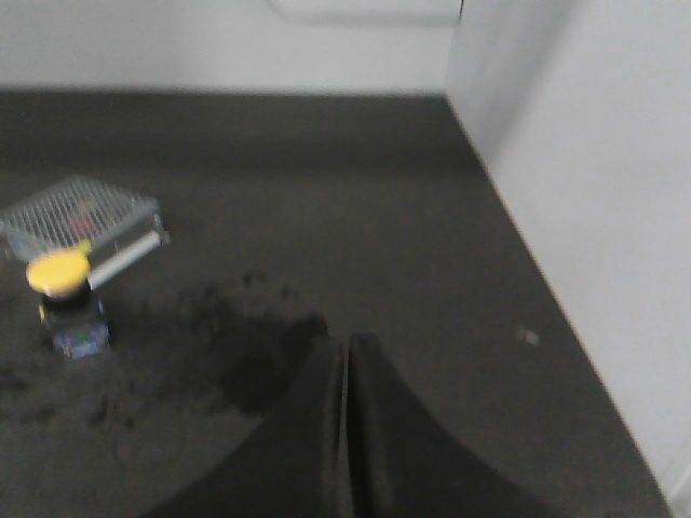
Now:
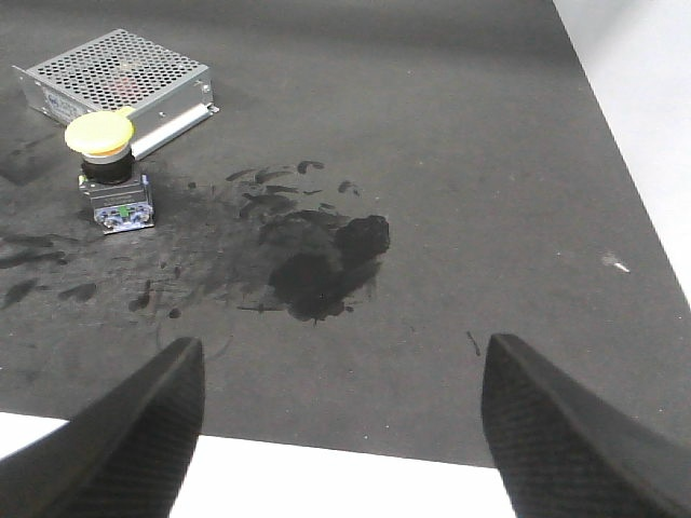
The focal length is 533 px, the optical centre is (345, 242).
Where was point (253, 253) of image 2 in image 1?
[203, 361]
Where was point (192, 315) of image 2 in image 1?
[147, 424]
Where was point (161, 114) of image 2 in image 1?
[116, 248]
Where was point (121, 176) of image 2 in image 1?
[78, 306]
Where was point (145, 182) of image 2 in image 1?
[101, 309]
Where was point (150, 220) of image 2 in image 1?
[106, 342]
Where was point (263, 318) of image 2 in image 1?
[214, 419]
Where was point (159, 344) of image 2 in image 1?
[115, 455]
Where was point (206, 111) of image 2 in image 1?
[158, 240]
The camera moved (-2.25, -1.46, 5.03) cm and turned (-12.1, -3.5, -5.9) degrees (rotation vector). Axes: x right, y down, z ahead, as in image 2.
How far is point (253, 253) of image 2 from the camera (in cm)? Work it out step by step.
In image 1: (203, 361)
Lens distortion: small
With the camera's turn undone = (203, 361) rotated by (12.1, 3.5, 5.9) degrees = (235, 233)
Disparity in y = 233 - 253 = -20 px
Pixels from centre = 233 - 242 = -9 px
Depth = (focal length * move down - pixels from centre * move ahead) / disparity = (533 * (-1.46) - (-9) * 5.03) / (-20) = (-778.18 - (-45.27)) / (-20) = -732.91 / (-20) = 36.6 cm
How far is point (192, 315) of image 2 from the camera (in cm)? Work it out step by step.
In image 1: (147, 424)
Lens distortion: small
With the camera's turn undone = (147, 424) rotated by (12.1, 3.5, 5.9) degrees = (180, 285)
Disparity in y = 285 - 315 = -30 px
Pixels from centre = 285 - 242 = 43 px
Depth = (focal length * move down - pixels from centre * move ahead) / disparity = (533 * (-1.46) - 43 * 5.03) / (-30) = (-778.18 - 216.29) / (-30) = -994.47 / (-30) = 33.1 cm
